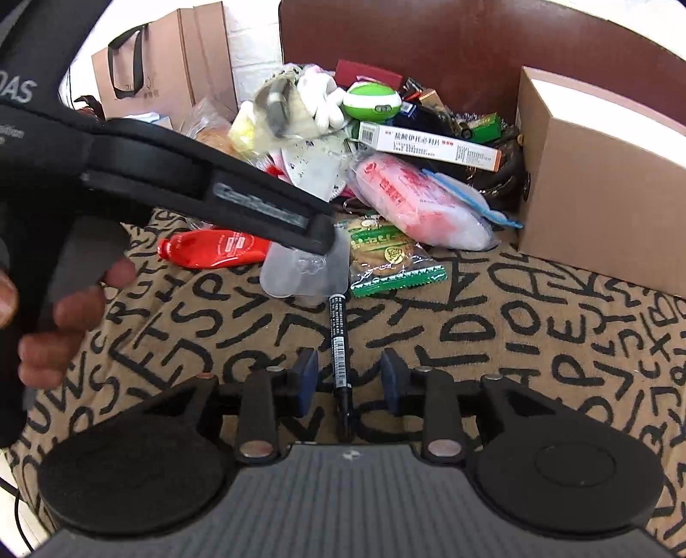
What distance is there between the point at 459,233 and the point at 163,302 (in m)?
0.23

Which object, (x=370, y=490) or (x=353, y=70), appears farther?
(x=353, y=70)

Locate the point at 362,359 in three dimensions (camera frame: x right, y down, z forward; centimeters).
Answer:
(0.6, 4.5, 17.5)

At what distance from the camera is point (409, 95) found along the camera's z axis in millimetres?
366

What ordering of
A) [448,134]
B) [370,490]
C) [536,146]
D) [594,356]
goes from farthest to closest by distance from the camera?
[448,134] > [536,146] > [594,356] > [370,490]

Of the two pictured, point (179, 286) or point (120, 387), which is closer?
point (120, 387)

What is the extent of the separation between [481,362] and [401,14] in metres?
0.45

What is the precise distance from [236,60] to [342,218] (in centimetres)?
46.4

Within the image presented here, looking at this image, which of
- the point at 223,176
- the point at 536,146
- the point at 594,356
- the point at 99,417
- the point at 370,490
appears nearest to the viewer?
the point at 370,490

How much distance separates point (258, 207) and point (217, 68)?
54.7 centimetres

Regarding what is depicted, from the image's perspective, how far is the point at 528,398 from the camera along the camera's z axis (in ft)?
0.24

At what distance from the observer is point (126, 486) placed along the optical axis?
37mm

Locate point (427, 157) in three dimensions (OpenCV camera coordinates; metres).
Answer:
(0.060, -0.095, 0.236)

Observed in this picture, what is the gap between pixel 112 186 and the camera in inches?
2.76

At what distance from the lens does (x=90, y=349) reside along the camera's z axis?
17.8 centimetres

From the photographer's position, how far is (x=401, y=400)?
0.09m

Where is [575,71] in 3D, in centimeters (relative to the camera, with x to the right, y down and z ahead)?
(30.5, -28.1, 28.6)

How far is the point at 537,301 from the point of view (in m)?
0.20

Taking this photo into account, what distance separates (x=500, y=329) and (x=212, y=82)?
0.59 metres

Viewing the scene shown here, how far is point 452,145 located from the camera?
23.4 cm

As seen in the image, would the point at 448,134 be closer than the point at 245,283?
No

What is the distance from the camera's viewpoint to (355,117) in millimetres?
303

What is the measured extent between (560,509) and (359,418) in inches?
4.90
